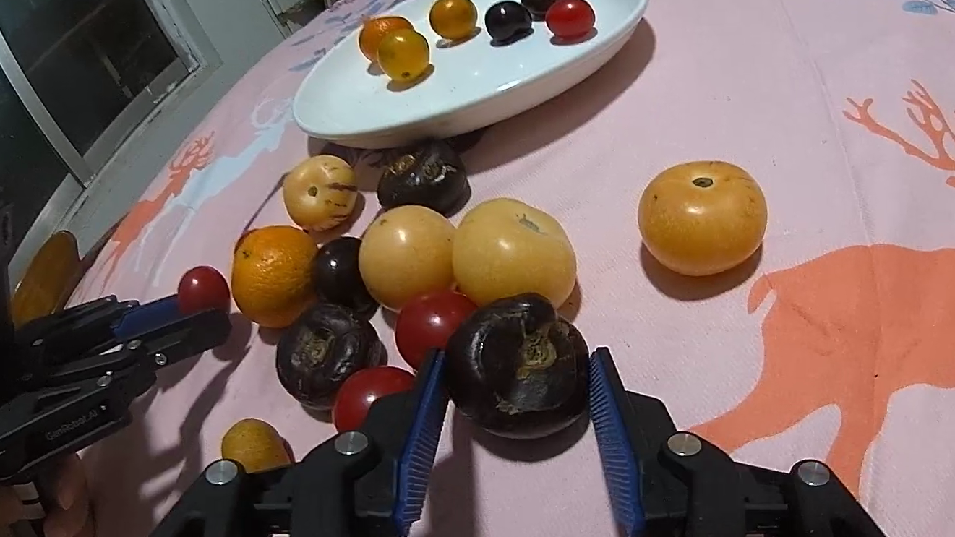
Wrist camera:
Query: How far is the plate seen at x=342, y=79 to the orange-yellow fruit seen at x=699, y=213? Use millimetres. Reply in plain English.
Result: Estimated: 305 millimeters.
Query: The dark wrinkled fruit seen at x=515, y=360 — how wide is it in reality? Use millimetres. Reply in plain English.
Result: I'd estimate 38 millimeters.
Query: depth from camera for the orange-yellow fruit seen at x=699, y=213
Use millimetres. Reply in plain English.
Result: 129 millimeters from the camera.
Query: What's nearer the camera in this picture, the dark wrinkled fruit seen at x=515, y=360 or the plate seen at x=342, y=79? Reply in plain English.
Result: The dark wrinkled fruit is the nearer one.
